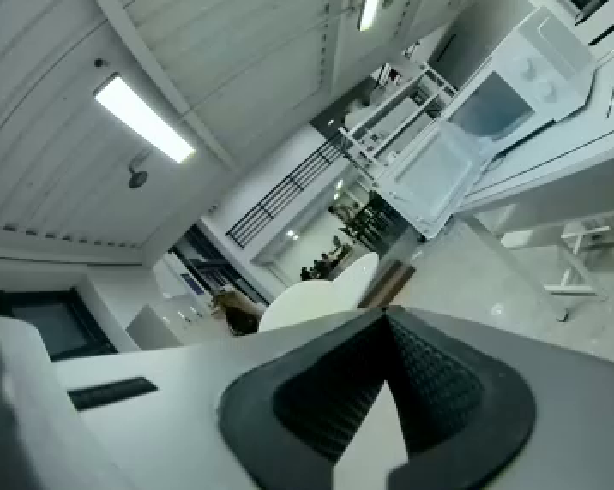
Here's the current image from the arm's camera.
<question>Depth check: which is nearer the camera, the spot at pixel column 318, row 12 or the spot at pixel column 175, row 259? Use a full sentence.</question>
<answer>It looks like the spot at pixel column 318, row 12 is nearer.</answer>
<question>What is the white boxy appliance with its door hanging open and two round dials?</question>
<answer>A small oven or microwave</answer>
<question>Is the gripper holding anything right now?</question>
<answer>No, the gripper does not appear to be holding anything.</answer>
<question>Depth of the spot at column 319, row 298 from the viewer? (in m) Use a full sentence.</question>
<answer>The camera is 0.20 metres from the spot at column 319, row 298.</answer>
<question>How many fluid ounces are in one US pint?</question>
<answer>16 fluid ounces</answer>
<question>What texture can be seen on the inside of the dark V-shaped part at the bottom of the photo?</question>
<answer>It has a textured pattern of small, repeated raised bumps.</answer>
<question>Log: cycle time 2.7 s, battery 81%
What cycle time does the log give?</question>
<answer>2.7 s</answer>
